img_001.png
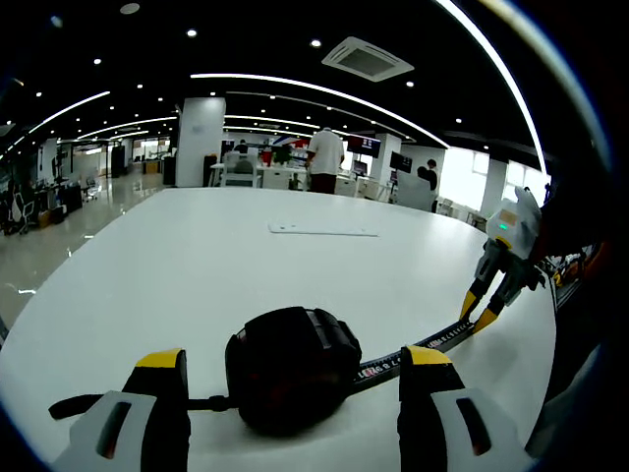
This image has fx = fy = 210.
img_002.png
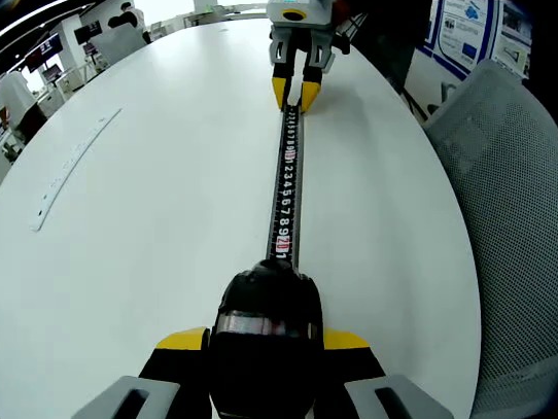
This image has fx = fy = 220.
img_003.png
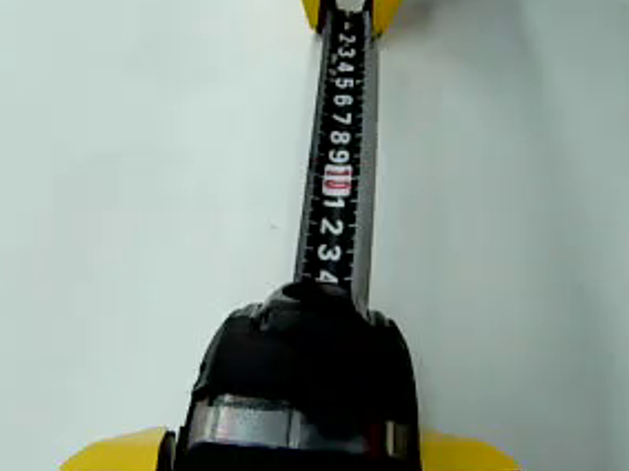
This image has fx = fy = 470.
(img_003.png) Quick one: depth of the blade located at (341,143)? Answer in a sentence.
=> The range from the camera to the blade located at (341,143) is 0.189 m.
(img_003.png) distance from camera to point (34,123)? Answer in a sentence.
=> From where the picture was taken, point (34,123) is about 0.209 m away.
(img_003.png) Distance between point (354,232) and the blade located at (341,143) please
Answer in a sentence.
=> Measured in 3D, the distance from point (354,232) to the blade located at (341,143) is 0.040 m.
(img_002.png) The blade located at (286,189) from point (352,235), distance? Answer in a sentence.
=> Going straight from the blade located at (286,189) to point (352,235) covers 0.072 m.
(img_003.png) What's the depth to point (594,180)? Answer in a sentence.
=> From where the picture was taken, point (594,180) is about 0.182 m away.
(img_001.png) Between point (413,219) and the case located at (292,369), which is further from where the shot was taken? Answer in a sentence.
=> Depth comparison of the case located at (292,369) and point (413,219): the farther is point (413,219).
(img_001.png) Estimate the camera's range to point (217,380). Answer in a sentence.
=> Measured from the camera, point (217,380) is 0.131 m away.
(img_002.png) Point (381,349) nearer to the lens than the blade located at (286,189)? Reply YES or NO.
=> YES
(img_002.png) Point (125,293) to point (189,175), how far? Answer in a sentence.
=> The straight-line distance between point (125,293) and point (189,175) is 0.137 m.
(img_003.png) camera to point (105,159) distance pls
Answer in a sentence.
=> Along the camera's viewing axis, point (105,159) is 0.196 m out.
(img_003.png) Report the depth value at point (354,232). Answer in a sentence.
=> The depth of point (354,232) is 0.172 m.
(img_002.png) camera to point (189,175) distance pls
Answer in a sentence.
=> By my estimate, point (189,175) is 0.218 m from the camera.
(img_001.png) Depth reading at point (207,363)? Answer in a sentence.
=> From the lens, point (207,363) is about 0.144 m away.
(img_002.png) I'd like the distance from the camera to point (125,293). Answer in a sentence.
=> The distance from the camera to point (125,293) is 0.147 m.
